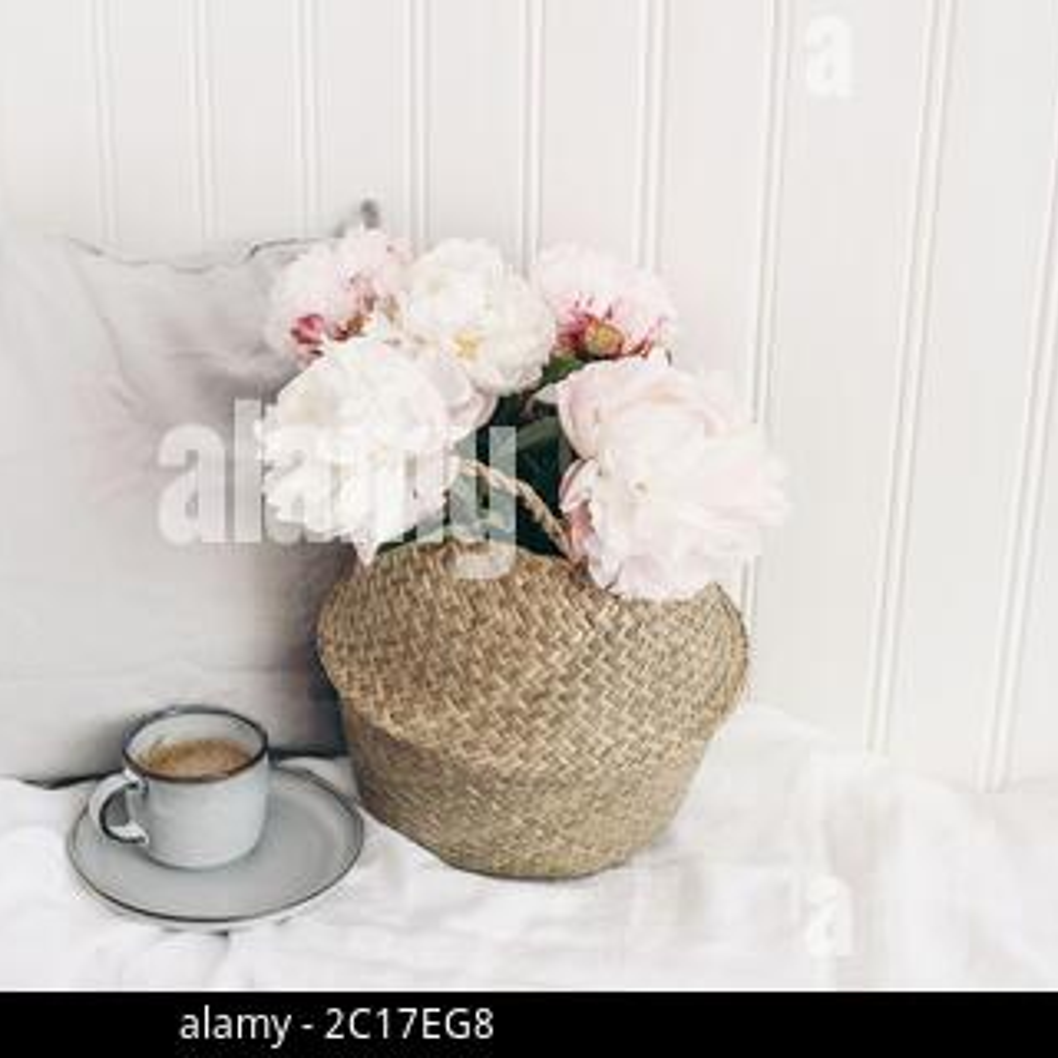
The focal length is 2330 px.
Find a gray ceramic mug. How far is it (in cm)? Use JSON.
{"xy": [190, 798], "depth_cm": 134.1}
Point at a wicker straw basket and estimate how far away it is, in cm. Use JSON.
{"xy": [524, 702], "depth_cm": 130.1}
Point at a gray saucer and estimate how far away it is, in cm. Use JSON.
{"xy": [239, 884], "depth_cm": 135.4}
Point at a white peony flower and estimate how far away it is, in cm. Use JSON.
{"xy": [662, 477], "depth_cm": 124.6}
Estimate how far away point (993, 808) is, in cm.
145.2
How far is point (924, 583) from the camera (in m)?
1.488
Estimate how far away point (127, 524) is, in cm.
144.0
